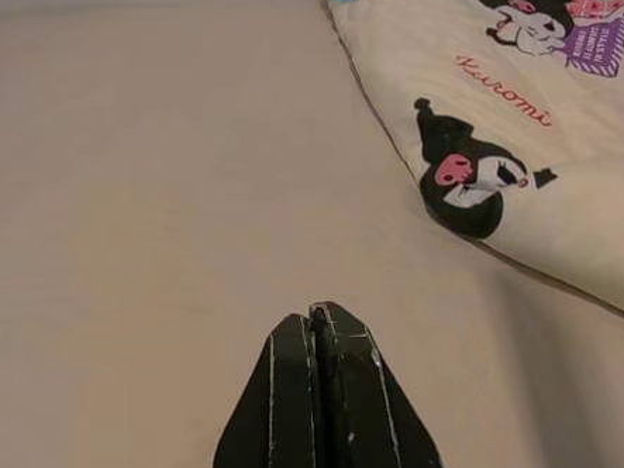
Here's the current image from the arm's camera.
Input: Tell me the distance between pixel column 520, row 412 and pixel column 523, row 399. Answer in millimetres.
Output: 13 mm
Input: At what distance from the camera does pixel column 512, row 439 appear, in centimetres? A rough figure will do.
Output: 46 cm
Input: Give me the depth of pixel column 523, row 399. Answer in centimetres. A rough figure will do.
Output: 48 cm
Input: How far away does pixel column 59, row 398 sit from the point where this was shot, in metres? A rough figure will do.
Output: 0.45 m
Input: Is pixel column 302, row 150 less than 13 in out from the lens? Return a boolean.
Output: False
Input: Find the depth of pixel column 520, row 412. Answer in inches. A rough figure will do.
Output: 19 in
